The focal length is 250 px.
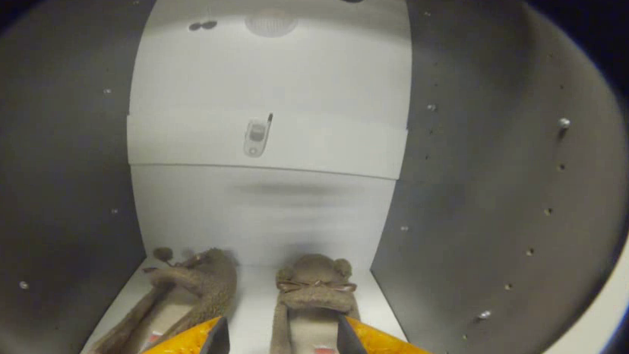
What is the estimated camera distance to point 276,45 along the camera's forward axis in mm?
250

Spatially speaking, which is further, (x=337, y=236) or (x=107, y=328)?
(x=337, y=236)

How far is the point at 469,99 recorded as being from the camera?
0.180 meters

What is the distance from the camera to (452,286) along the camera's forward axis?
0.563 feet

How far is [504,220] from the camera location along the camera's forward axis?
0.136m

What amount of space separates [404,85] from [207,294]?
337 mm

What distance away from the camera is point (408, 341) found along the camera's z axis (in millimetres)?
200

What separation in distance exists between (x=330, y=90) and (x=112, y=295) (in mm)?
373

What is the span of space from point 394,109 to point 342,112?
0.066 m

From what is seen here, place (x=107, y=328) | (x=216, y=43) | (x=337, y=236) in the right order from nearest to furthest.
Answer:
1. (x=107, y=328)
2. (x=216, y=43)
3. (x=337, y=236)

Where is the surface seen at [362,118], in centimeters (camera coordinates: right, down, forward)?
(5.7, -8.1, 28.3)

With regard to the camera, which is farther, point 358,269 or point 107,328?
point 358,269

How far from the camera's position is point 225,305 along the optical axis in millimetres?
194

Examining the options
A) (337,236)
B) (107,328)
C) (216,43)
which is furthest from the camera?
(337,236)

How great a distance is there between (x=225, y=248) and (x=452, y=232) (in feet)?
0.897

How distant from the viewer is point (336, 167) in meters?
0.292

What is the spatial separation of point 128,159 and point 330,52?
284 mm

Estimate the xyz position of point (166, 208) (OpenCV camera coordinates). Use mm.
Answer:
(-189, 39, 278)

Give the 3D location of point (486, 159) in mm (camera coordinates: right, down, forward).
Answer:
(135, -23, 162)

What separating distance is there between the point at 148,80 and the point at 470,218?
1.213 feet

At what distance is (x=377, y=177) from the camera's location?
11.94 inches

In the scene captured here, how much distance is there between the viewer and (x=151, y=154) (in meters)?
0.254

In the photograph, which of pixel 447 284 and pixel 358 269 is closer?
pixel 447 284
